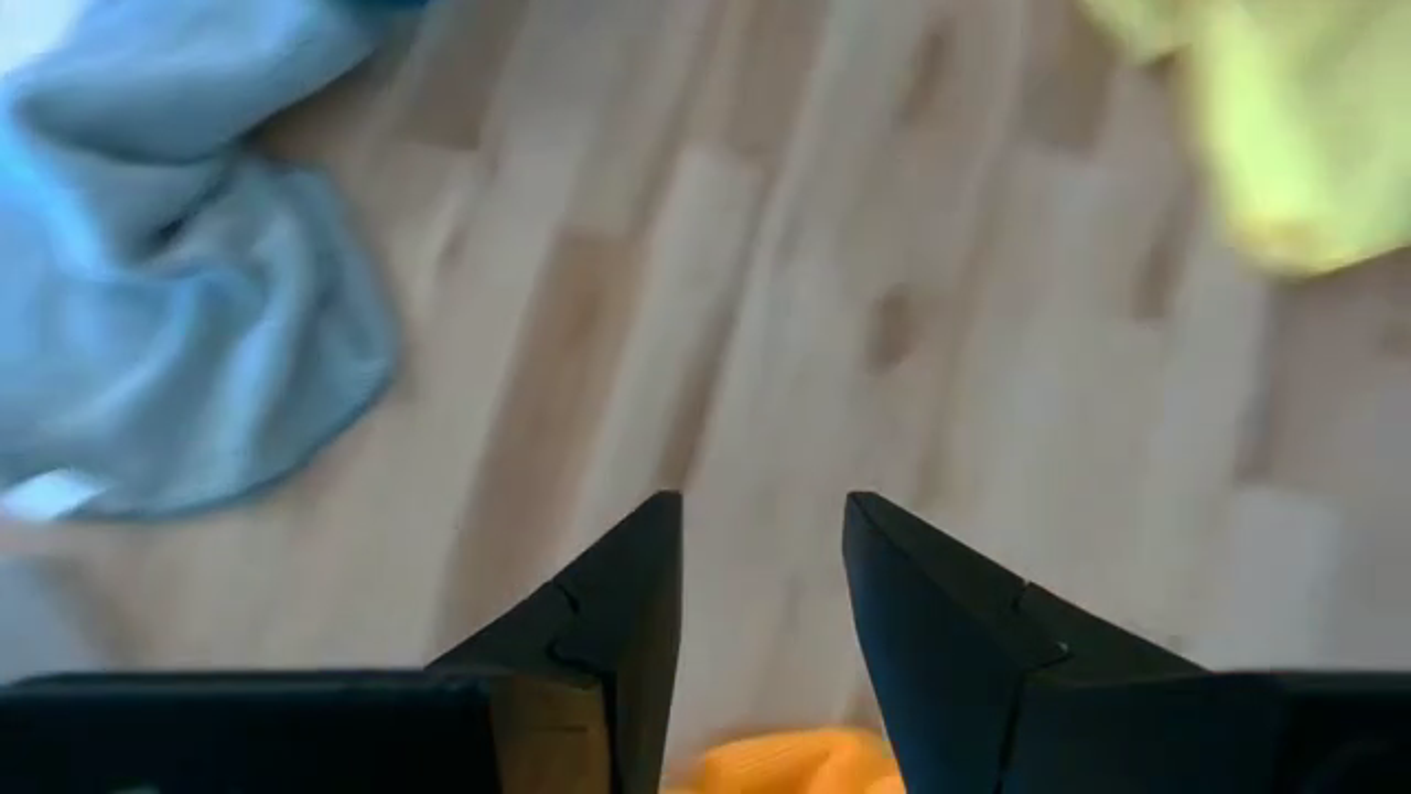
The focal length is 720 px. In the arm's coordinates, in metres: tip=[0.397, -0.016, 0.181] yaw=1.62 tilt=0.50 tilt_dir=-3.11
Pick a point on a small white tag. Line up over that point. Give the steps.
Small white tag: at (51, 495)
Going straight down, the gripper lands at: (733, 517)
Gap right in the image ~ -0.272 m
Gap up in the image ~ 0.010 m
Image right, in the arm's axes = (cos(yaw), sin(yaw)) = (cos(1.62), sin(1.62)) = (-0.049, 0.999)
Image up, in the arm's axes = (-sin(yaw), cos(yaw)) = (-0.999, -0.049)
Move = gap right * image right + gap up * image up = -0.272 * (-0.049, 0.999) + 0.010 * (-0.999, -0.049) = (0.003, -0.272) m
Target = tip + move = (0.397, -0.016) + (0.003, -0.272) = (0.400, -0.288) m
Distance to move = sqrt(0.003**2 + (-0.272)**2) = 0.272 m
Lined up already (within 0.02 m)? 0.272 >= 0.02, so no
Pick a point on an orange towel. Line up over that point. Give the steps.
Orange towel: at (834, 759)
Going straight down, the gripper lands at: (733, 517)
Gap right in the image ~ 0.038 m
Gap up in the image ~ -0.092 m
Image right, in the arm's axes = (cos(yaw), sin(yaw)) = (cos(1.62), sin(1.62)) = (-0.049, 0.999)
Image up, in the arm's axes = (-sin(yaw), cos(yaw)) = (-0.999, -0.049)
Move = gap right * image right + gap up * image up = 0.038 * (-0.049, 0.999) + (-0.092) * (-0.999, -0.049) = (0.090, 0.042) m
Target = tip + move = (0.397, -0.016) + (0.090, 0.042) = (0.487, 0.026) m
Distance to move = sqrt(0.090**2 + 0.042**2) = 0.099 m
Lined up already (within 0.02 m)? 0.099 >= 0.02, so no
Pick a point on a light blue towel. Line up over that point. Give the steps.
Light blue towel: at (199, 340)
Going straight down, the gripper lands at: (733, 517)
Gap right in the image ~ -0.218 m
Gap up in the image ~ 0.073 m
Image right, in the arm's axes = (cos(yaw), sin(yaw)) = (cos(1.62), sin(1.62)) = (-0.049, 0.999)
Image up, in the arm's axes = (-sin(yaw), cos(yaw)) = (-0.999, -0.049)
Move = gap right * image right + gap up * image up = -0.218 * (-0.049, 0.999) + 0.073 * (-0.999, -0.049) = (-0.062, -0.221) m
Target = tip + move = (0.397, -0.016) + (-0.062, -0.221) = (0.335, -0.237) m
Distance to move = sqrt((-0.062)**2 + (-0.221)**2) = 0.230 m
Lined up already (within 0.02 m)? 0.230 >= 0.02, so no
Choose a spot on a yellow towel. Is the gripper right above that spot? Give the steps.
Yellow towel: at (1295, 65)
Going straight down, the gripper lands at: (733, 517)
Gap right in the image ~ 0.235 m
Gap up in the image ~ 0.186 m
Image right, in the arm's axes = (cos(yaw), sin(yaw)) = (cos(1.62), sin(1.62)) = (-0.049, 0.999)
Image up, in the arm's axes = (-sin(yaw), cos(yaw)) = (-0.999, -0.049)
Move = gap right * image right + gap up * image up = 0.235 * (-0.049, 0.999) + 0.186 * (-0.999, -0.049) = (-0.197, 0.226) m
Target = tip + move = (0.397, -0.016) + (-0.197, 0.226) = (0.200, 0.210) m
Distance to move = sqrt((-0.197)**2 + 0.226**2) = 0.300 m
Lined up (within 0.02 m)? 0.300 >= 0.02, so no
